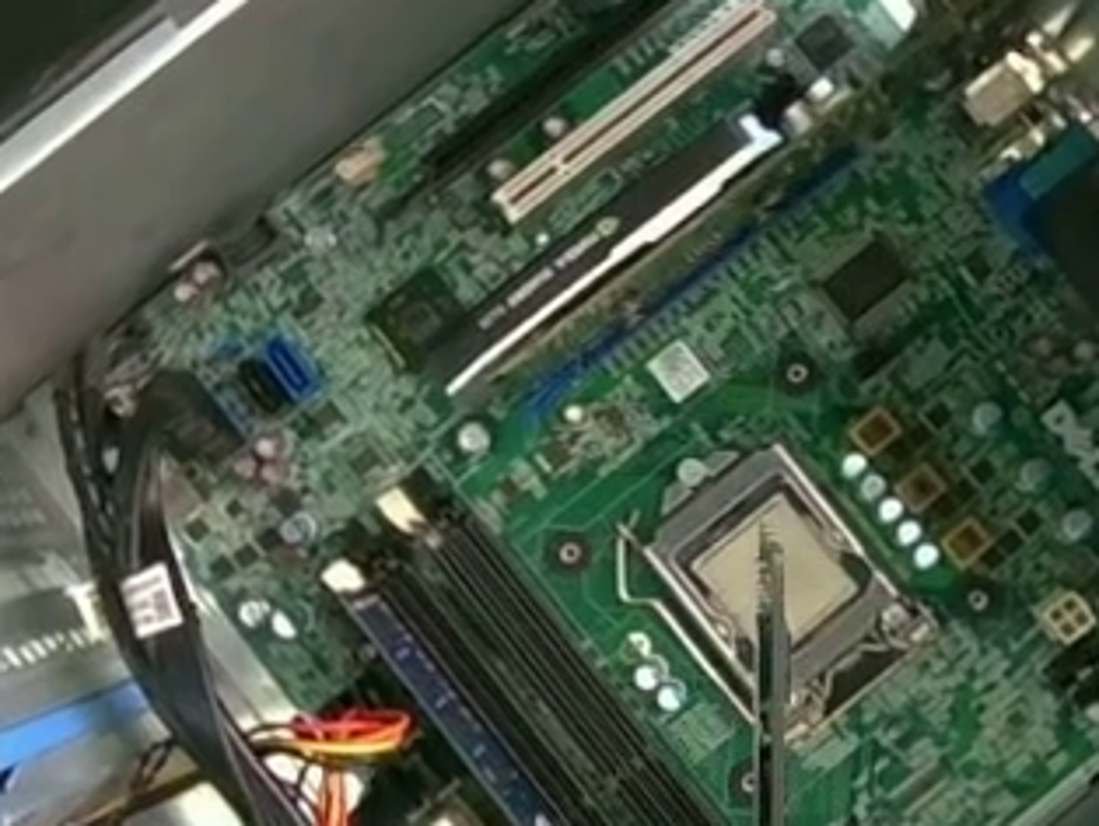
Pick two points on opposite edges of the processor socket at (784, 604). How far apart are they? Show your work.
Real span ≈ 6.6 cm
Edges: (693, 491), (856, 693)
Apparent span = sqrt((856 - 693)^2 + (693 - 491)^2) = 260 px
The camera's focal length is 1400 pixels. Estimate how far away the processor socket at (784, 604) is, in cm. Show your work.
Distance = focal length * real span / apparent span = 1400 * 6.6 / 260 = 35.5 cm
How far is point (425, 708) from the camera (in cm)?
32.3
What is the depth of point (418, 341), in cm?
35.8
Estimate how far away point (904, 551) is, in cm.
35.7
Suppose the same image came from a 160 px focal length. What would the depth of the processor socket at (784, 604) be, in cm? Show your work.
Distance = focal length * real span / apparent span = 160 * 6.6 / 260 = 4.1 cm
